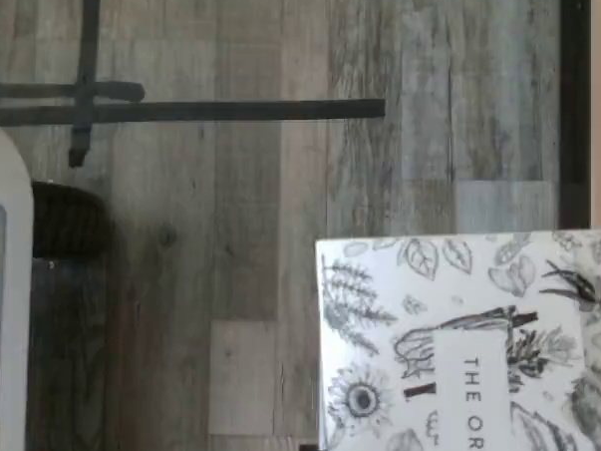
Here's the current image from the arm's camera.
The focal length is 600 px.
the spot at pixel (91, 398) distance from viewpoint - 0.580 meters
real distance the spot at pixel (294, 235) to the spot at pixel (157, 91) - 0.198 meters
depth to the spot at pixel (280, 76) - 0.599 meters
